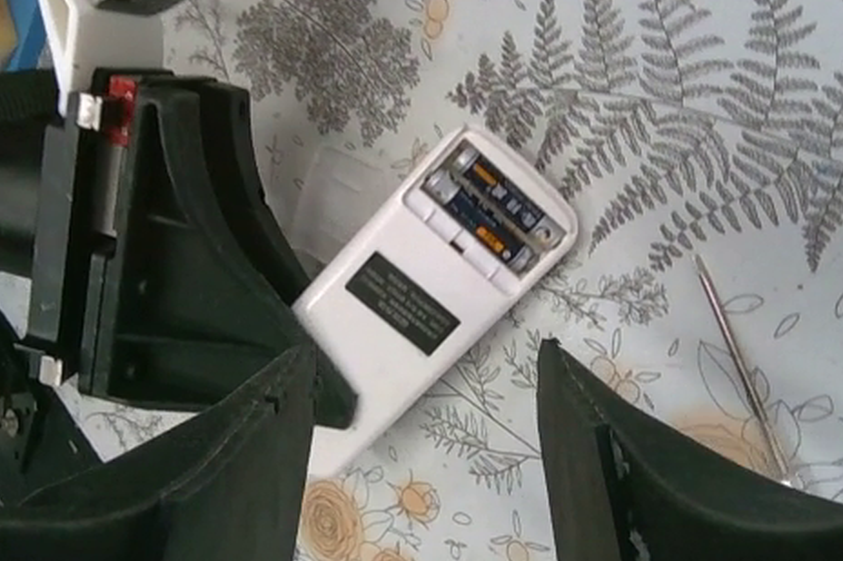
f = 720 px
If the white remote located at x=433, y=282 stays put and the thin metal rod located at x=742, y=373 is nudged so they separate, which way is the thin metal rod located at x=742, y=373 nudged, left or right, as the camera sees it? Right
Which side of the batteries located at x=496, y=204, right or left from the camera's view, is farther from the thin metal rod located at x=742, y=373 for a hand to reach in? Left
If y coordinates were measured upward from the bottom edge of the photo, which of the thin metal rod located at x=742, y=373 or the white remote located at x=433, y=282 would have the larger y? The white remote
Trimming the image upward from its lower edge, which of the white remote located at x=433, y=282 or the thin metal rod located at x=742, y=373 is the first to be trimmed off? The thin metal rod
